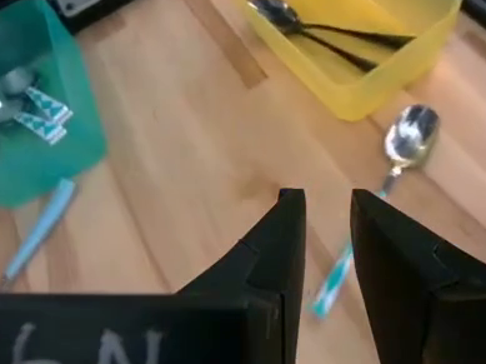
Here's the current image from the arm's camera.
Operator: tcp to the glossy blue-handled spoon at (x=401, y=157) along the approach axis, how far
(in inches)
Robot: 7.6
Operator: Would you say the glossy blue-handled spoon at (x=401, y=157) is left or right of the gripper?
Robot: right
